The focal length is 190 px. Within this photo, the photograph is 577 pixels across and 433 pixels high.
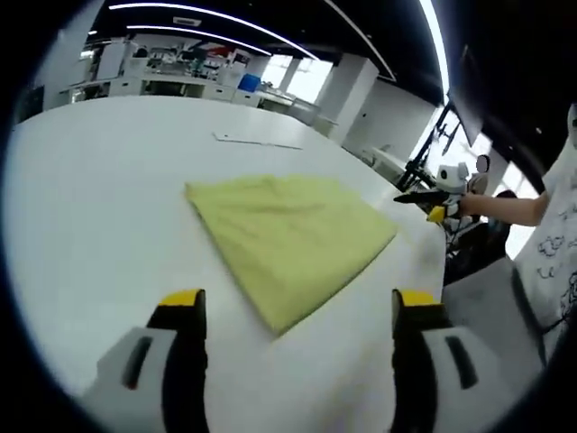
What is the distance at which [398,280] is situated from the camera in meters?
0.27

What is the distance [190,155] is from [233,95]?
7.272 feet

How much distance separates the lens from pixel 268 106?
301.3 cm

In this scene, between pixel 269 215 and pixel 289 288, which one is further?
pixel 269 215

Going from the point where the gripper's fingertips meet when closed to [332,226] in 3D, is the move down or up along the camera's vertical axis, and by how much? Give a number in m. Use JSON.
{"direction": "up", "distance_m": 0.027}

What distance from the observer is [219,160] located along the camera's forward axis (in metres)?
0.34

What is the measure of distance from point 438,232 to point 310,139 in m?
0.69

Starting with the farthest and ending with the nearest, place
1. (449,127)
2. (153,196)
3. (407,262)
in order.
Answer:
(449,127) → (407,262) → (153,196)

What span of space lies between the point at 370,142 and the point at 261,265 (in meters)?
5.33

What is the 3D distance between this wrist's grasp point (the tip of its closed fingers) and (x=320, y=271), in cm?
9.9

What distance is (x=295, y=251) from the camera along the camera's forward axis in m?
0.23

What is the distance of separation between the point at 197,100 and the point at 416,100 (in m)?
5.17

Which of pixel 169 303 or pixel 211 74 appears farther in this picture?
pixel 211 74

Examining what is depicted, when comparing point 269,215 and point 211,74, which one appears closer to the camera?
point 269,215

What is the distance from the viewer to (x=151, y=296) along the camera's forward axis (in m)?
0.11

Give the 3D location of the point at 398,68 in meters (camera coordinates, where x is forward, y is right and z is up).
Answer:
(3.035, 2.387, 3.394)

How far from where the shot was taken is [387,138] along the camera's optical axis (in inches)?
172.31

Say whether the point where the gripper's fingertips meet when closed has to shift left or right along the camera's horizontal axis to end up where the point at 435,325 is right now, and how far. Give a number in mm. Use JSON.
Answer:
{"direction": "right", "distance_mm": 69}

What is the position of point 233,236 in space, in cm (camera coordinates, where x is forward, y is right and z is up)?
(20.0, -7.0, -2.7)

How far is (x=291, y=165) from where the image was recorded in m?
0.46

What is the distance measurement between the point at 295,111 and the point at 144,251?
9.606 ft

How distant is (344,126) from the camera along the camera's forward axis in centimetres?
433.6

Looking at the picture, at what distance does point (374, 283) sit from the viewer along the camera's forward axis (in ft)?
0.79

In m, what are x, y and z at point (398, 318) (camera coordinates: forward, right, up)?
(0.085, 0.058, -0.061)

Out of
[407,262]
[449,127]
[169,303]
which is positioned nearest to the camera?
[169,303]

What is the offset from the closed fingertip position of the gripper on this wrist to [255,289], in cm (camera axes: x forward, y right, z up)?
(4.0, -3.6, -2.1)

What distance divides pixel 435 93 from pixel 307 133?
460.6 centimetres
